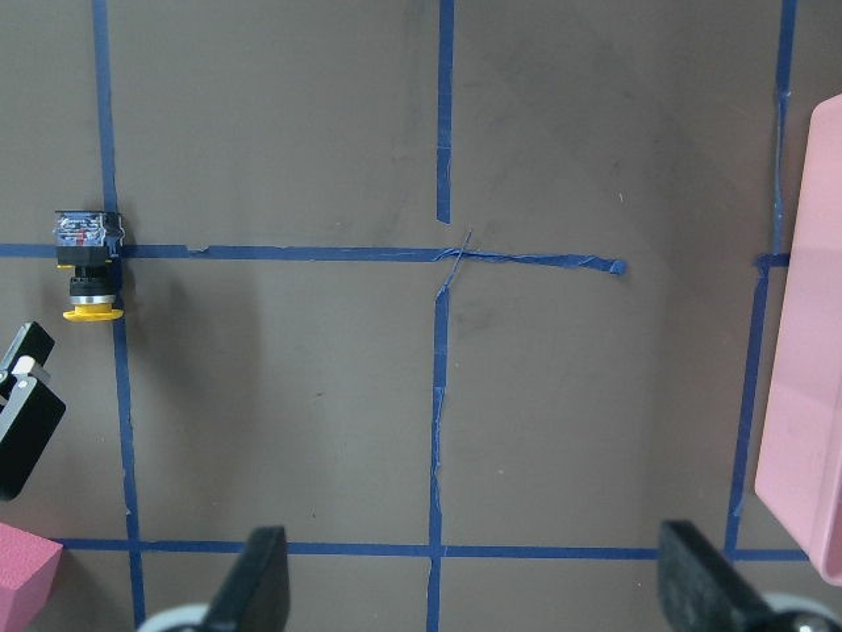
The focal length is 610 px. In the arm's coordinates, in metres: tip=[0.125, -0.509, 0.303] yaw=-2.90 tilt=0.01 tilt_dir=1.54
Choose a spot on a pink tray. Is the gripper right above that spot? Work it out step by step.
Pink tray: pixel (799, 473)
Going straight down, the gripper lands at: (444, 350)
Offset right in the picture ≈ 0.238 m
Offset up in the picture ≈ -0.081 m
Picture right, in the arm's axes = (cos(yaw), sin(yaw)) = (cos(-2.90), sin(-2.90)) = (-0.971, -0.239)
Picture up, in the arm's axes = (-sin(yaw), cos(yaw)) = (0.239, -0.971)
Move = offset right × picture right + offset up × picture up = 0.238 × (-0.971, -0.239) + (-0.081) × (0.239, -0.971) = (-0.250, 0.022) m
Goal = tip + move = (0.125, -0.509) + (-0.250, 0.022) = (-0.125, -0.487) m
Distance to move = √((-0.250)² + 0.022²) = 0.251 m
Lined up (within 0.02 m)? 0.251 ≥ 0.02, so no
